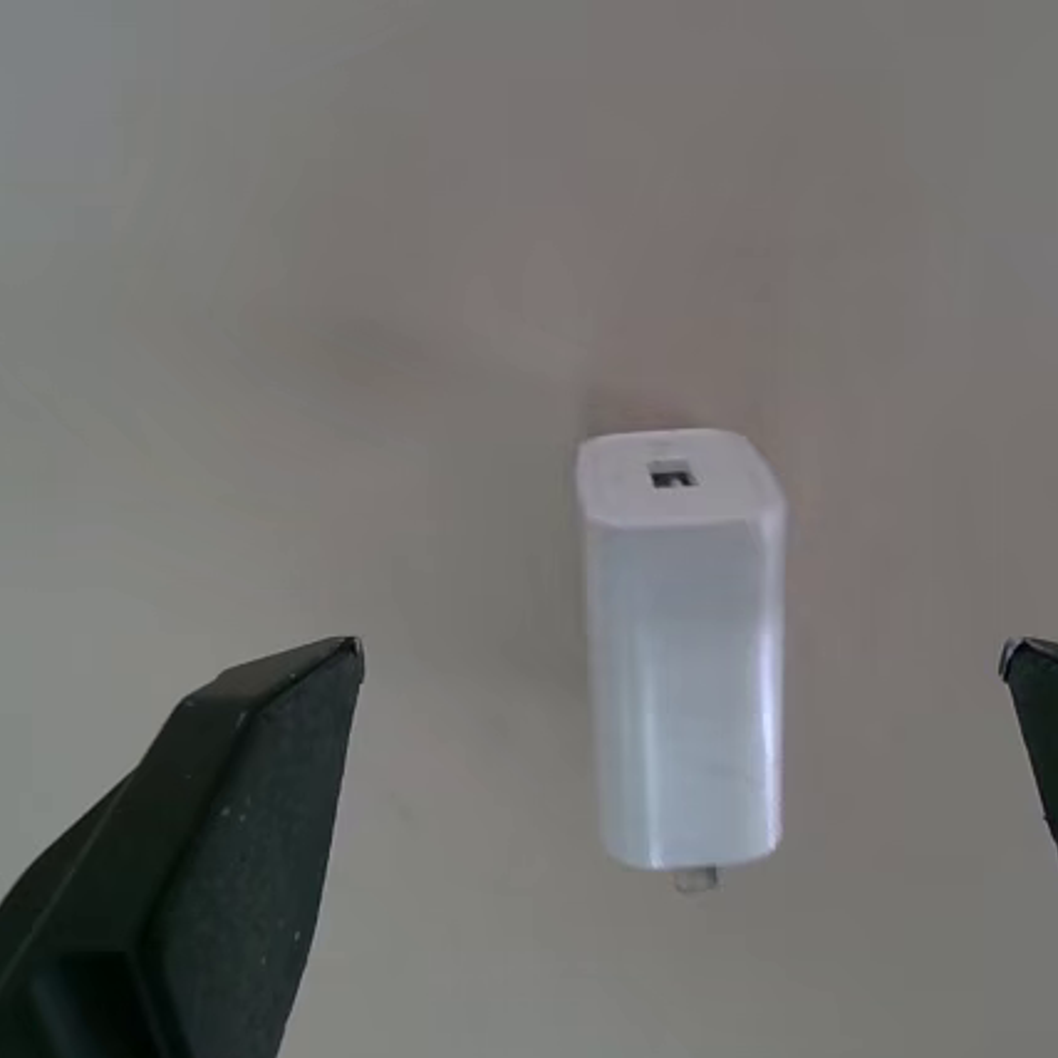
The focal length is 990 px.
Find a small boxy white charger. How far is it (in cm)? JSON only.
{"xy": [682, 506], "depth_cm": 10.8}
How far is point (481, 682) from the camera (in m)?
0.14
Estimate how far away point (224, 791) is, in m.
0.07
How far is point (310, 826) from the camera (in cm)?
8.7
